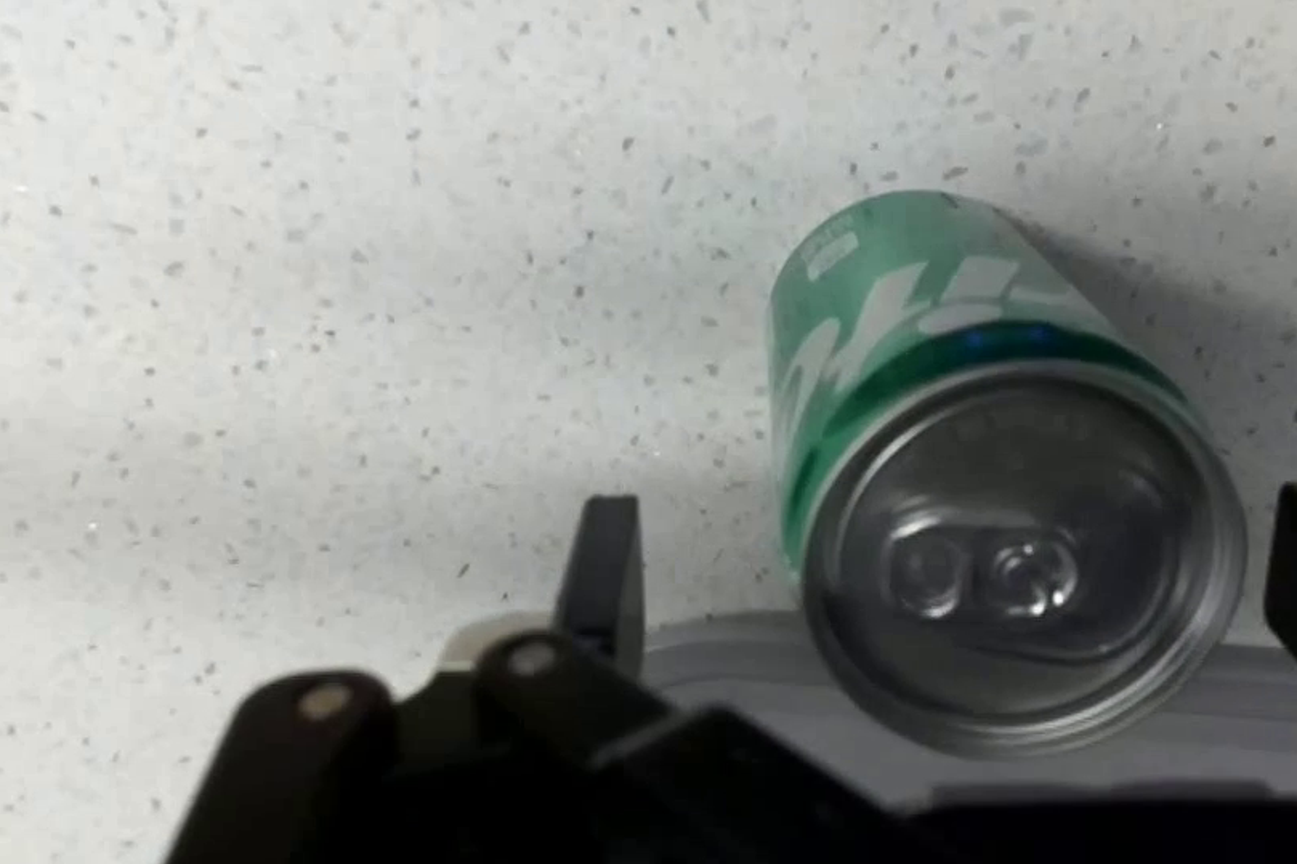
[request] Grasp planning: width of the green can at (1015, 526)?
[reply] 49 mm
